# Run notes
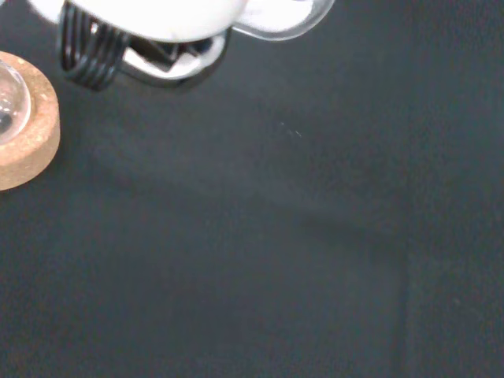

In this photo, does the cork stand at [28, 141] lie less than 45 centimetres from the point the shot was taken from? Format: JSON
{"estimate": true}

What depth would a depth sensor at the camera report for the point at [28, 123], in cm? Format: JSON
{"estimate_cm": 26.9}

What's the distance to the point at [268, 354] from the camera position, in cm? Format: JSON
{"estimate_cm": 29.0}

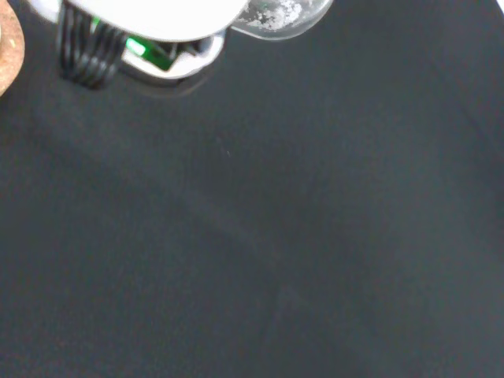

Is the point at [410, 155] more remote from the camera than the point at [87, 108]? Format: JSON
{"estimate": true}

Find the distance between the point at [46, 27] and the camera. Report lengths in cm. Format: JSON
{"estimate_cm": 31.1}

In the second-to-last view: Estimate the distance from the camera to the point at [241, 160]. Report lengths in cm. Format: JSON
{"estimate_cm": 34.2}

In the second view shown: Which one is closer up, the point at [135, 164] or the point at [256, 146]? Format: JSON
{"estimate": "point at [135, 164]"}

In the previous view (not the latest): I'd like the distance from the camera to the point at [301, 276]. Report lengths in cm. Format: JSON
{"estimate_cm": 31.9}

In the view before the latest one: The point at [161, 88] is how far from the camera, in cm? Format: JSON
{"estimate_cm": 34.4}

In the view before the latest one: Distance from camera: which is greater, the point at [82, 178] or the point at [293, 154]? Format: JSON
{"estimate": "point at [293, 154]"}

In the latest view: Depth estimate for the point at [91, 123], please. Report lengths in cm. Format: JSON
{"estimate_cm": 31.9}

